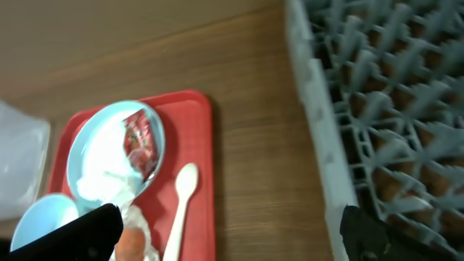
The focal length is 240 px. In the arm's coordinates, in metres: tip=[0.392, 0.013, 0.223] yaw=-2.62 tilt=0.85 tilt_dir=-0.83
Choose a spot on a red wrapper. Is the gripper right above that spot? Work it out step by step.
Red wrapper: at (141, 141)
Going straight down, the gripper lands at: (272, 223)
Gap right in the image ~ -0.198 m
Gap up in the image ~ 0.121 m
Image right, in the arm's axes = (cos(yaw), sin(yaw)) = (cos(-2.62), sin(-2.62)) = (-0.867, -0.498)
Image up, in the arm's axes = (-sin(yaw), cos(yaw)) = (0.498, -0.867)
Move = gap right * image right + gap up * image up = -0.198 * (-0.867, -0.498) + 0.121 * (0.498, -0.867) = (0.232, -0.006) m
New position = tip + move = (0.392, 0.013) + (0.232, -0.006) = (0.624, 0.007) m
Distance to move = sqrt(0.232**2 + (-0.006)**2) = 0.232 m
Lined up (within 0.02 m)? 0.232 >= 0.02, so no
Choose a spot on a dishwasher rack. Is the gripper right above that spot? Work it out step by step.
Dishwasher rack: at (383, 86)
Going straight down, the gripper lands at: (272, 223)
Gap right in the image ~ 0.161 m
Gap up in the image ~ 0.173 m
Image right, in the arm's axes = (cos(yaw), sin(yaw)) = (cos(-2.62), sin(-2.62)) = (-0.867, -0.498)
Image up, in the arm's axes = (-sin(yaw), cos(yaw)) = (0.498, -0.867)
Move = gap right * image right + gap up * image up = 0.161 * (-0.867, -0.498) + 0.173 * (0.498, -0.867) = (-0.053, -0.230) m
New position = tip + move = (0.392, 0.013) + (-0.053, -0.230) = (0.339, -0.217) m
Distance to move = sqrt((-0.053)**2 + (-0.230)**2) = 0.236 m
Lined up (within 0.02 m)? 0.236 >= 0.02, so no
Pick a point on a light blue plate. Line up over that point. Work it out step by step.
Light blue plate: at (101, 159)
Going straight down, the gripper lands at: (272, 223)
Gap right in the image ~ -0.286 m
Gap up in the image ~ 0.102 m
Image right, in the arm's axes = (cos(yaw), sin(yaw)) = (cos(-2.62), sin(-2.62)) = (-0.867, -0.498)
Image up, in the arm's axes = (-sin(yaw), cos(yaw)) = (0.498, -0.867)
Move = gap right * image right + gap up * image up = -0.286 * (-0.867, -0.498) + 0.102 * (0.498, -0.867) = (0.299, 0.054) m
New position = tip + move = (0.392, 0.013) + (0.299, 0.054) = (0.691, 0.067) m
Distance to move = sqrt(0.299**2 + 0.054**2) = 0.304 m
Lined up to begin with (within 0.02 m)? 0.304 >= 0.02, so no
